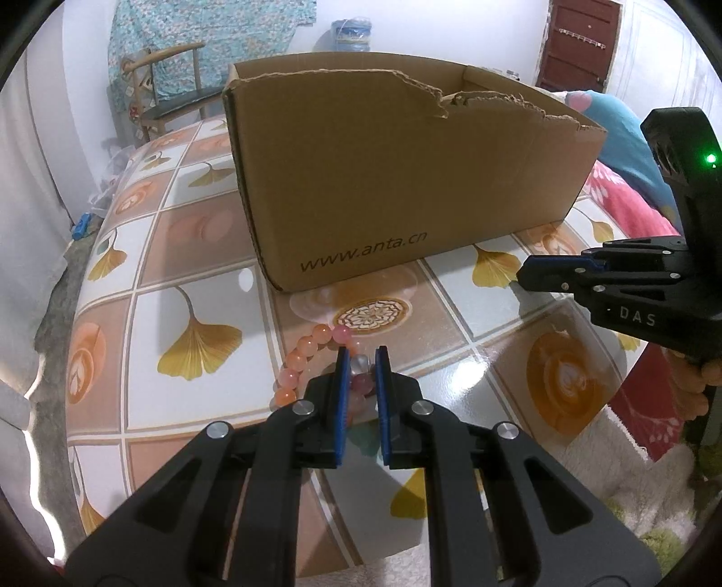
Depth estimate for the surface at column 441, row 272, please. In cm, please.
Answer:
Approx. 17.1 cm
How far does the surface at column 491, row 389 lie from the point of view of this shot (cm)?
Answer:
Approx. 12.3 cm
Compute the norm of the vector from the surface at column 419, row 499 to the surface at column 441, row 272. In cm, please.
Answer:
Approx. 13.0 cm
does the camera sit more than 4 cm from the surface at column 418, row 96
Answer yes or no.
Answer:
Yes
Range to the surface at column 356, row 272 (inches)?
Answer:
Approx. 6.3 in
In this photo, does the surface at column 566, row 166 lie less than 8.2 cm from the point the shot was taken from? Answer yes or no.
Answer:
No
